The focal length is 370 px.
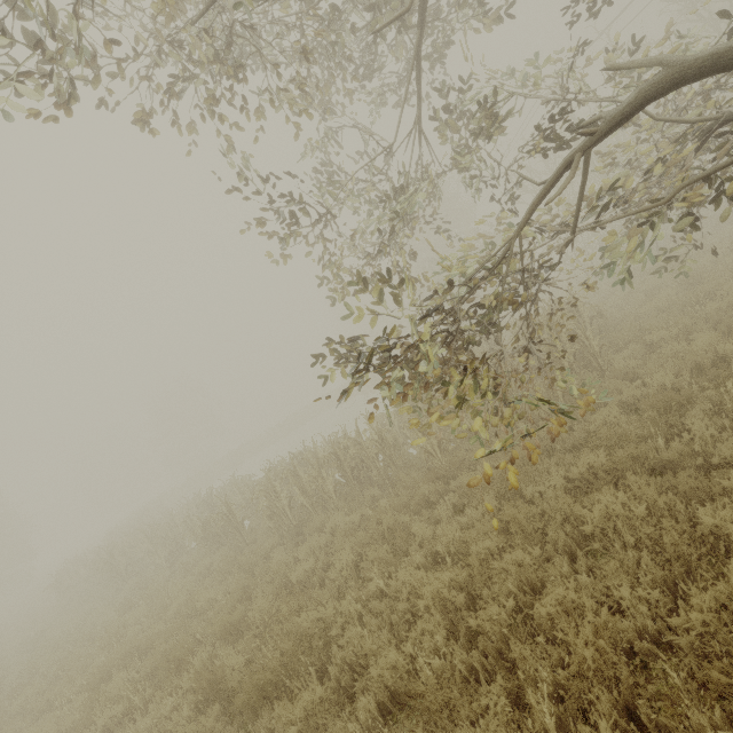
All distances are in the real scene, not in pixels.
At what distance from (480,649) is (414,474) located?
4.53 m

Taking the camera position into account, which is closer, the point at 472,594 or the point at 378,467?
the point at 472,594

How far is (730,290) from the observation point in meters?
7.90

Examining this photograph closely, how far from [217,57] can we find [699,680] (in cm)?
796

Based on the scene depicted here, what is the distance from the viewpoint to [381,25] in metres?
4.48

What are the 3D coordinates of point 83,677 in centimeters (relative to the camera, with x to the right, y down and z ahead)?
(-669, 734, 865)

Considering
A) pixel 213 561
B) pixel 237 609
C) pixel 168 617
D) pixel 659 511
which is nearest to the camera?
pixel 659 511

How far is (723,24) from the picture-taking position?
3014 cm

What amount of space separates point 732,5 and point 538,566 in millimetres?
24624

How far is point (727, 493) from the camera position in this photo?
3998 millimetres

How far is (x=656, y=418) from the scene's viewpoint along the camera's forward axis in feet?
17.9

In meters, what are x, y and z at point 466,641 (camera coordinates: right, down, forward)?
(1.09, 3.00, 4.00)

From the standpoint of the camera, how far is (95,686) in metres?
7.80

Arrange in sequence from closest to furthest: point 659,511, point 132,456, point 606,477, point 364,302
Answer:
point 659,511 → point 606,477 → point 364,302 → point 132,456

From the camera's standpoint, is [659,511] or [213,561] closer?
[659,511]

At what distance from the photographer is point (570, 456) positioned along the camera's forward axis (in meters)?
6.18

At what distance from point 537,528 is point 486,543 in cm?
84

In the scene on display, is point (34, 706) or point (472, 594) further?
point (34, 706)

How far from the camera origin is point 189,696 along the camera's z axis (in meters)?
5.62

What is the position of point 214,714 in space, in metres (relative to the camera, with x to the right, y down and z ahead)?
(-2.01, 4.60, 4.85)

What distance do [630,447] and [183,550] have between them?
15.5 m

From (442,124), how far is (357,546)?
25.5 feet
